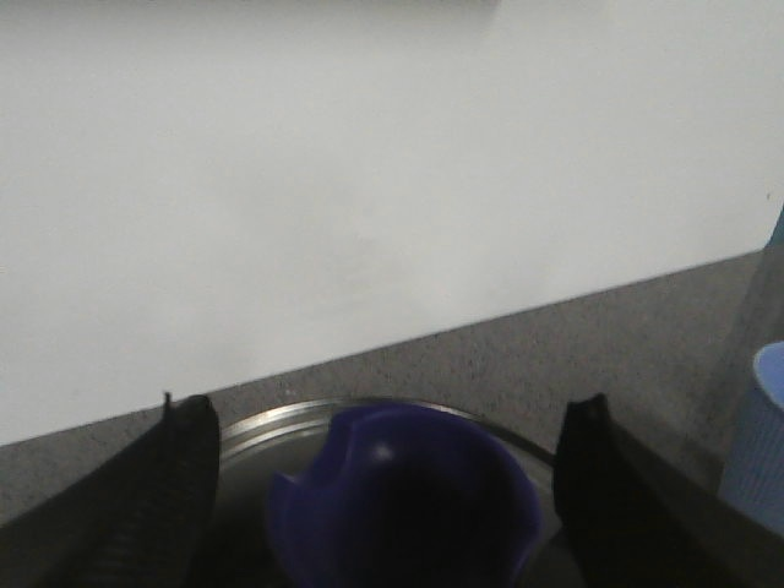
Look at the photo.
Prompt: What is the fingertip distance to the pale blue ribbed cup?
[1] 531 millimetres
[2] 292 millimetres
Response: 2

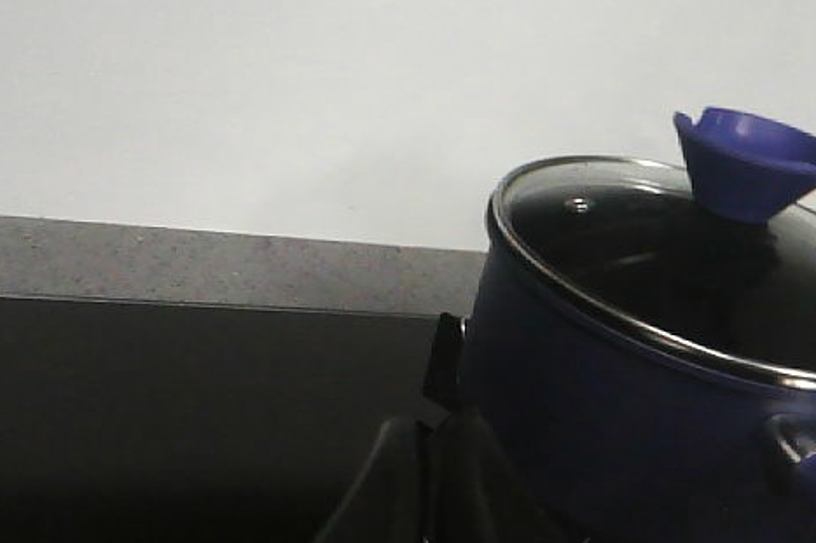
Prompt: What is the fingertip distance to the blue lid knob?
[1] 206 millimetres
[2] 410 millimetres
Response: 1

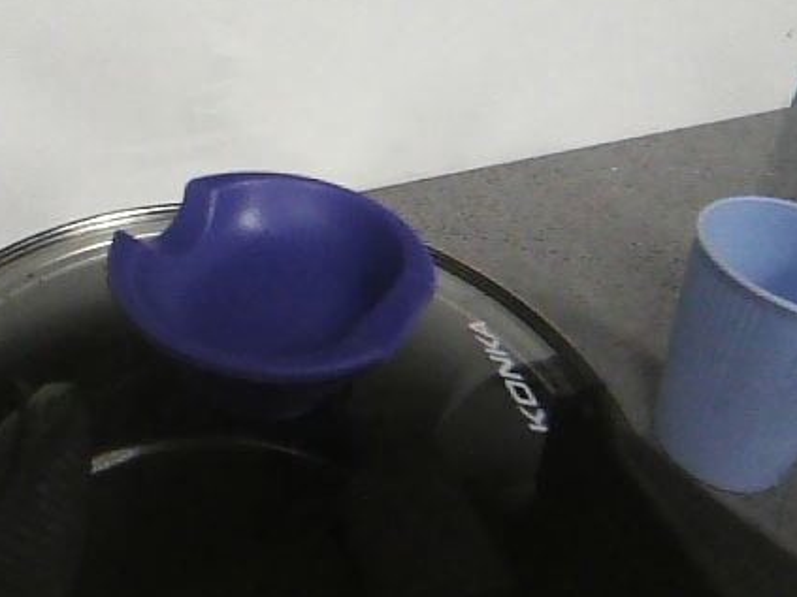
Prompt: What is the fingertip distance to the pale blue ribbed cup?
[1] 35 millimetres
[2] 290 millimetres
[3] 71 millimetres
[4] 144 millimetres
Response: 2

